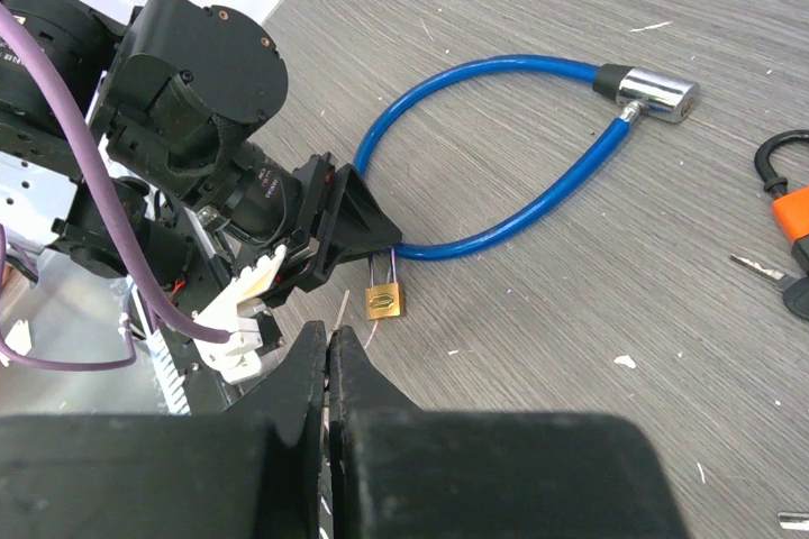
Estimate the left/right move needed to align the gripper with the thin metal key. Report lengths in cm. Relative to the jaws, the side-to-side position of the thin metal key is 23.9 cm right.
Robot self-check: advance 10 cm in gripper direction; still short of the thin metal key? no
